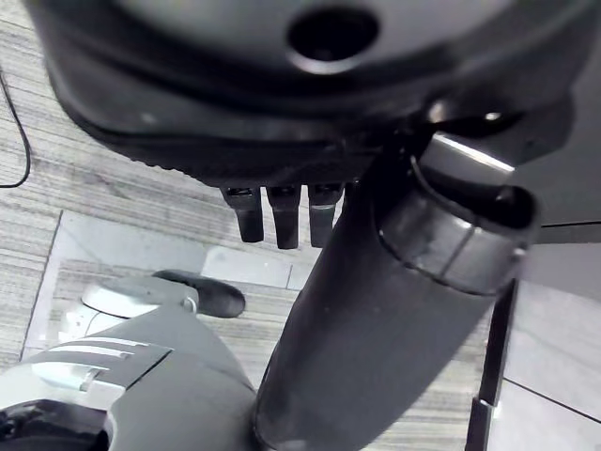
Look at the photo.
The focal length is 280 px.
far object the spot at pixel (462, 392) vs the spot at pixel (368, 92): The spot at pixel (462, 392).
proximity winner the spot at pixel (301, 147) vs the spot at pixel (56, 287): The spot at pixel (301, 147).
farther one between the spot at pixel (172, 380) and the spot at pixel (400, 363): The spot at pixel (172, 380).
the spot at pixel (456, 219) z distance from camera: 5cm.
